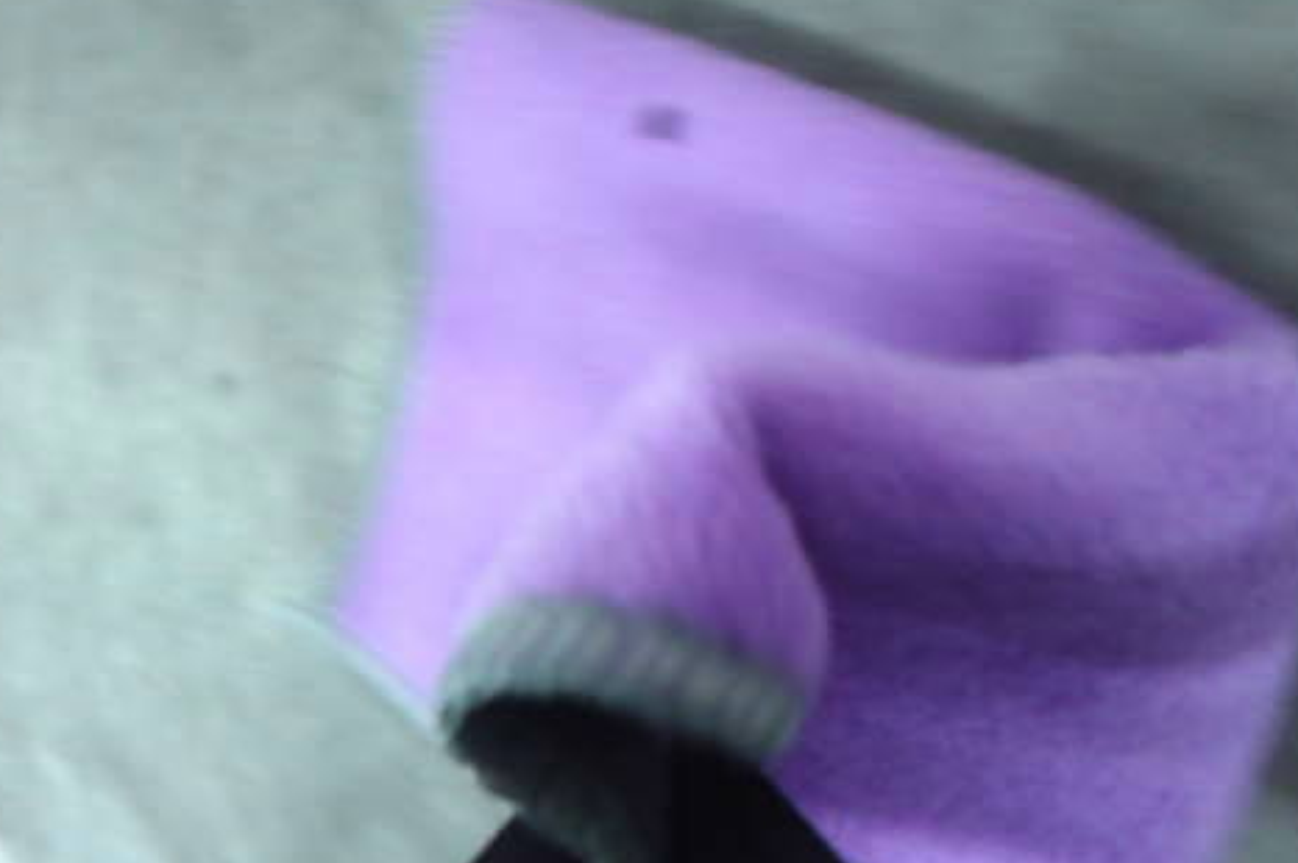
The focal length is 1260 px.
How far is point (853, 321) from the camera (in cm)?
15.5
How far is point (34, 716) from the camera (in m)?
0.31
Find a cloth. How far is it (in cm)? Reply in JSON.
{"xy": [834, 452], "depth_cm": 12.8}
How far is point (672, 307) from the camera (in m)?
0.17
